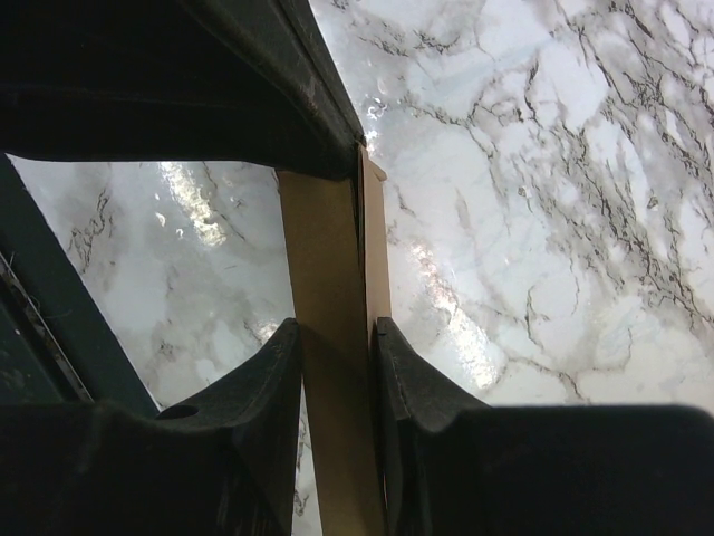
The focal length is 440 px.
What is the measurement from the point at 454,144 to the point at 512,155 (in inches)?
1.18

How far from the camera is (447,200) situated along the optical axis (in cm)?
21.7

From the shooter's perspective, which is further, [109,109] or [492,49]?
[492,49]

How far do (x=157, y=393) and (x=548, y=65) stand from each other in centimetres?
25.4

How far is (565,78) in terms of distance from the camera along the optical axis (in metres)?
0.214

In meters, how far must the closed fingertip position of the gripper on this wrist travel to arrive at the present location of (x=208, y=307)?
0.097

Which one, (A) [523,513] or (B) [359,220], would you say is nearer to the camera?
(A) [523,513]

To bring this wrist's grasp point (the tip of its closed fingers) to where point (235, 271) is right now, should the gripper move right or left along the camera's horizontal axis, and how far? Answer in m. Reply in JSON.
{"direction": "left", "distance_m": 0.055}

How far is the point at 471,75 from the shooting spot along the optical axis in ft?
0.691

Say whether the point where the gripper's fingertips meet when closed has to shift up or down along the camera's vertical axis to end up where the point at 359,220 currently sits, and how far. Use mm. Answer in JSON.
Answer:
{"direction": "up", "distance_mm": 34}

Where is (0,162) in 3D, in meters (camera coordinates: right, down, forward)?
(-0.169, -0.051, 0.203)

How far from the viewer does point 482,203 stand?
0.717ft

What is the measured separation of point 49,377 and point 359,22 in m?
0.232

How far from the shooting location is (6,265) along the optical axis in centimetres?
21.1

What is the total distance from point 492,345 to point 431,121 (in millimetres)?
118

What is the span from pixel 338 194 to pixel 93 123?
62 mm

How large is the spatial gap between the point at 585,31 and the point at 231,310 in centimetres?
22.1

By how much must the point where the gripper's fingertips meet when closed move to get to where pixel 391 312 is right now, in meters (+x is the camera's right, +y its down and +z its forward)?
(0.021, 0.001, 0.068)

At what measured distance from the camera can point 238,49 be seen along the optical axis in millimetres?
67

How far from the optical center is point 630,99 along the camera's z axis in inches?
8.53

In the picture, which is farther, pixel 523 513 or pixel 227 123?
pixel 227 123

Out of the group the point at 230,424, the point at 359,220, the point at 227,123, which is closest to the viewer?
the point at 230,424

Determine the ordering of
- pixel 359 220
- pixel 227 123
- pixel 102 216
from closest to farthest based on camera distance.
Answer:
pixel 227 123 < pixel 359 220 < pixel 102 216

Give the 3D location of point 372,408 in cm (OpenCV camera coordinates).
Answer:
(0.4, 4.2, 13.5)

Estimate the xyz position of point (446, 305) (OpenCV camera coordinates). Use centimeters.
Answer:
(4.4, 1.8, 22.4)

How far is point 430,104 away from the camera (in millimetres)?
211

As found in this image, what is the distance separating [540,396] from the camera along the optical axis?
0.766 feet
